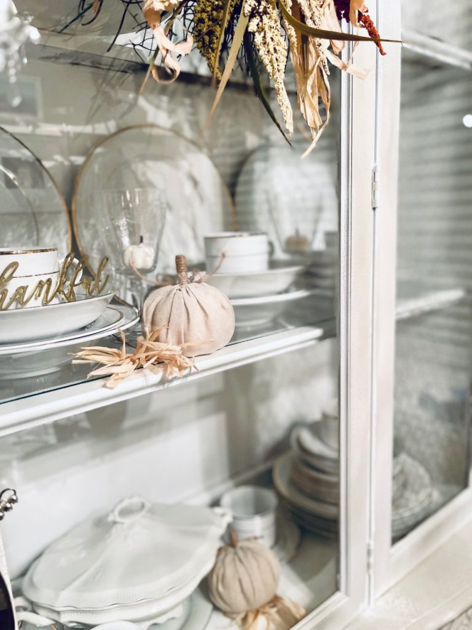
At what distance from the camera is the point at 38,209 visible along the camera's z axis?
75 centimetres

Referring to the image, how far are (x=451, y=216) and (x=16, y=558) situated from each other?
1047 mm

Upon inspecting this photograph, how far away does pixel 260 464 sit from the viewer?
3.91 ft

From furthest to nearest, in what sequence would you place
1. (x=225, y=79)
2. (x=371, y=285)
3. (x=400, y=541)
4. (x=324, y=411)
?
(x=324, y=411) → (x=400, y=541) → (x=371, y=285) → (x=225, y=79)

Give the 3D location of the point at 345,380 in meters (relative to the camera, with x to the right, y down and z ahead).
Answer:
(0.17, 0.10, 0.75)

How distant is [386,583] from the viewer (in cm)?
87

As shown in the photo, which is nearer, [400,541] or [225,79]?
[225,79]

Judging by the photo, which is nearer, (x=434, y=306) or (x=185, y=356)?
(x=185, y=356)

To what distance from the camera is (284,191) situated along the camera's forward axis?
1.05 meters

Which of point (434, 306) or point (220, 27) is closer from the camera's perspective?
point (220, 27)

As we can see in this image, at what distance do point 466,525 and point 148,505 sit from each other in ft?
2.32

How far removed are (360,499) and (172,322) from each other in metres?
0.45

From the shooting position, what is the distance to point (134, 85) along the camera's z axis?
833 mm

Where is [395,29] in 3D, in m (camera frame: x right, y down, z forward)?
(0.23, -0.42, 0.71)

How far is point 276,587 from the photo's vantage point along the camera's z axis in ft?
2.77

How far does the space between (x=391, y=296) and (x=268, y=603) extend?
561mm

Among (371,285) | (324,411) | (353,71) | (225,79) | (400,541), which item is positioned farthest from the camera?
(324,411)

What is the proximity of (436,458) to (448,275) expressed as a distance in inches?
16.4

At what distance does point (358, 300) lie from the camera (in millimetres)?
735

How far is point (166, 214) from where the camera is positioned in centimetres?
90

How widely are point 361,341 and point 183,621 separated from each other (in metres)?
0.53

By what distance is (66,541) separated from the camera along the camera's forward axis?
2.63 ft

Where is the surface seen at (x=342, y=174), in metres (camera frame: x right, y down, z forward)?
(0.15, -0.20, 0.69)
